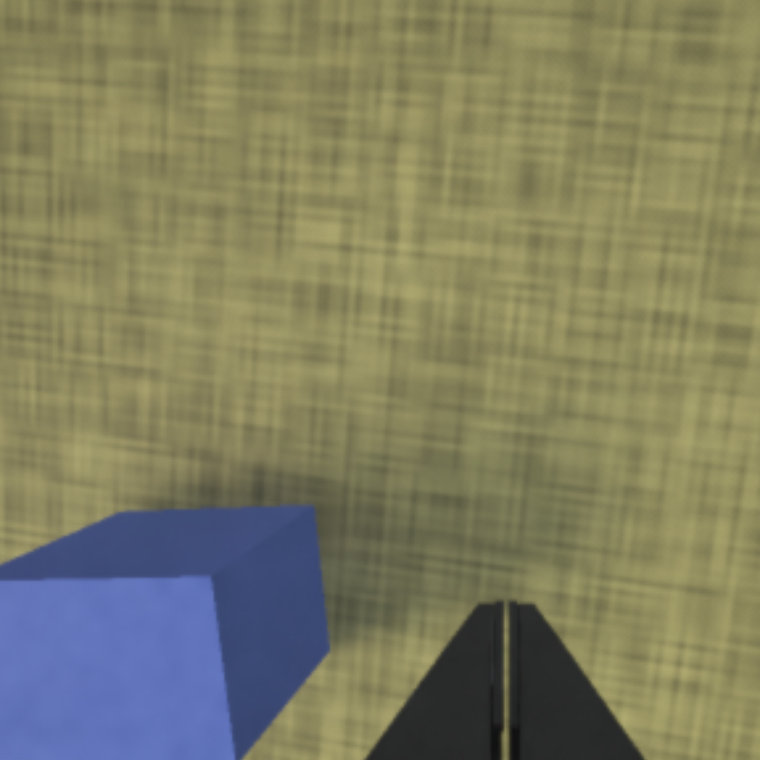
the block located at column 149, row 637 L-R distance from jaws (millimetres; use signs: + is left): +78
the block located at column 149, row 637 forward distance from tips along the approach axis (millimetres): 29
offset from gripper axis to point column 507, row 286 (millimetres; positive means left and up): (+0, +25)
